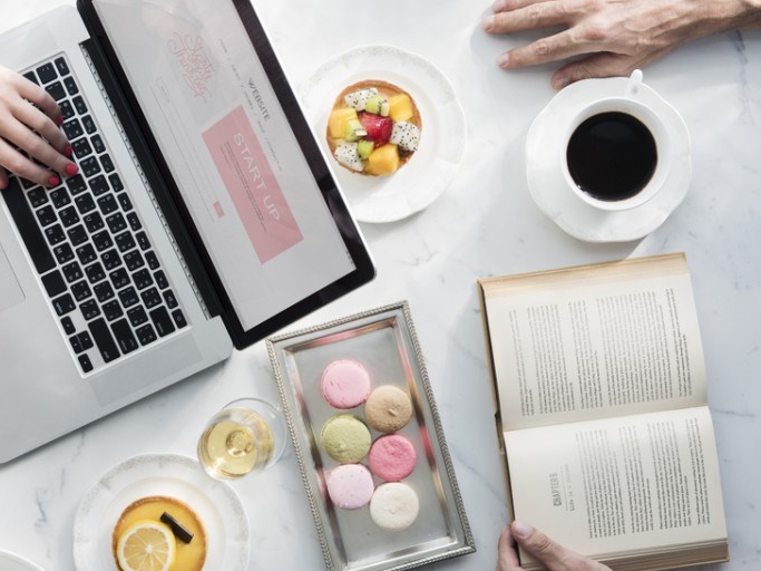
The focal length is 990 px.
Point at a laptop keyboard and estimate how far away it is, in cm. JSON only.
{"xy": [93, 242], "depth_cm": 89.3}
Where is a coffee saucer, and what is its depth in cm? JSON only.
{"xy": [563, 191], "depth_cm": 91.5}
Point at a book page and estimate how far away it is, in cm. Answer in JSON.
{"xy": [621, 481], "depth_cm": 90.4}
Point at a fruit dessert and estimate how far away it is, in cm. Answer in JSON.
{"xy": [373, 127], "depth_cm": 90.0}
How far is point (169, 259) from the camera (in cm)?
87.9
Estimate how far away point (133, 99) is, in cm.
88.1
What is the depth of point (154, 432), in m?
0.932
